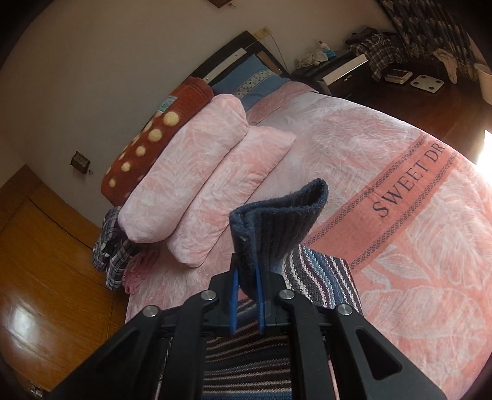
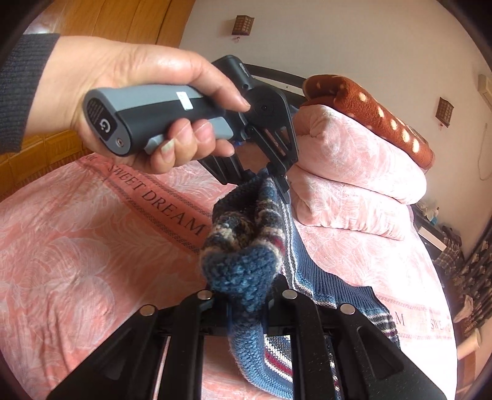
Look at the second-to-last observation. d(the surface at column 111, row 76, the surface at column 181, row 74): 69.4 centimetres
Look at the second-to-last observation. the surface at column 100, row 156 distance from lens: 147.7 centimetres
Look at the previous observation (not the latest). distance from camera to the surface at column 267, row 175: 65.6 centimetres
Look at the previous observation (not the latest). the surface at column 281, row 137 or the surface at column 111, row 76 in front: the surface at column 281, row 137
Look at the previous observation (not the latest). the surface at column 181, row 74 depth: 121.0 centimetres
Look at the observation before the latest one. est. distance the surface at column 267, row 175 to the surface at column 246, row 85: 88.1 centimetres
